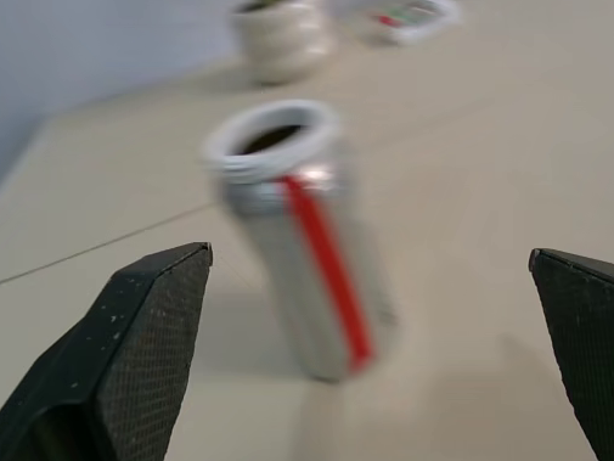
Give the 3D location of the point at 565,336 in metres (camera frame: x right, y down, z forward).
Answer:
(0.047, 0.019, 0.084)

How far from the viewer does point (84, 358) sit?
6.3 centimetres

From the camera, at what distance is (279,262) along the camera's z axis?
0.531 feet

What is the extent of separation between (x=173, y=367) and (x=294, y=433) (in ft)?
0.365

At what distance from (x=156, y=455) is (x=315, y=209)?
9.0 centimetres

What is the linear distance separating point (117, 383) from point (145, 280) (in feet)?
0.058

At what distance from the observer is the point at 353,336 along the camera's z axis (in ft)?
0.573

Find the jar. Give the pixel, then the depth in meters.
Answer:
[297, 239], 0.155 meters

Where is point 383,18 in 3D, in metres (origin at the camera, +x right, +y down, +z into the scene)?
(0.090, -0.248, 0.556)

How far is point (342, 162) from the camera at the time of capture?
0.156m

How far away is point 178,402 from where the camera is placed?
8.2 cm

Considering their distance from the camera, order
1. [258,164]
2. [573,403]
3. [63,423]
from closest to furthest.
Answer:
[63,423] < [573,403] < [258,164]

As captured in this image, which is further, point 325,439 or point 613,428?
point 325,439

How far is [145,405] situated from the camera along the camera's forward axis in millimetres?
70

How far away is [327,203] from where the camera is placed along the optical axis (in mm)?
152

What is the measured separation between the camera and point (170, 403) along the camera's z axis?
78mm

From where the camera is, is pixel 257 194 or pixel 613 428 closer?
pixel 613 428

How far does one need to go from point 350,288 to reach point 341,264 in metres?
0.011
